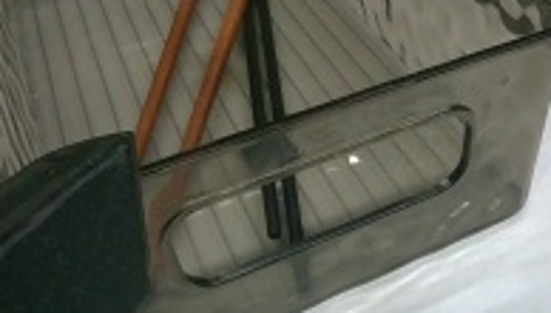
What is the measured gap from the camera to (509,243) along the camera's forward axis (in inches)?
7.78

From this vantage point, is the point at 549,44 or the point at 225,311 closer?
the point at 549,44

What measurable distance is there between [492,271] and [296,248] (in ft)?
0.221

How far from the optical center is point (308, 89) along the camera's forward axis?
0.869 ft

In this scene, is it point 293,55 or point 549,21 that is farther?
point 293,55

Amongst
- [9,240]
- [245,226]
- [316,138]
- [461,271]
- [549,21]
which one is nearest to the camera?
[9,240]

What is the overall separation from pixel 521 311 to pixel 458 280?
2.1cm

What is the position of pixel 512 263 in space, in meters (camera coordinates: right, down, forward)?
(0.077, 0.035, 0.192)

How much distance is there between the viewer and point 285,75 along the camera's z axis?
27.4cm

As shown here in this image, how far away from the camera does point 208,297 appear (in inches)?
6.68

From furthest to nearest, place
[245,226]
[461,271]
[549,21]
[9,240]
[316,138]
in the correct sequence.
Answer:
[245,226] → [461,271] → [549,21] → [316,138] → [9,240]

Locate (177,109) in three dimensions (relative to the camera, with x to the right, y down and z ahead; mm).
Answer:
(-39, -19, 265)

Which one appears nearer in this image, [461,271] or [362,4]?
[461,271]

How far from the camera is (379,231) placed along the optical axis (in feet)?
0.590

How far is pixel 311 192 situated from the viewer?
224 mm

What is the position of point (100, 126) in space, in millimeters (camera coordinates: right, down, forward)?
(-69, -12, 265)

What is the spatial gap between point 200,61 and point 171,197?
0.156 metres

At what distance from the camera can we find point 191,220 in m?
0.222

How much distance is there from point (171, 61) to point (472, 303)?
0.549 ft

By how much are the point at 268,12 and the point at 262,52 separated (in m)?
0.037

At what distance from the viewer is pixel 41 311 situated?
0.069 metres

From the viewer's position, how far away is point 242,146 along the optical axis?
13.8 cm

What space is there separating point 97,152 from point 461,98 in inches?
4.07
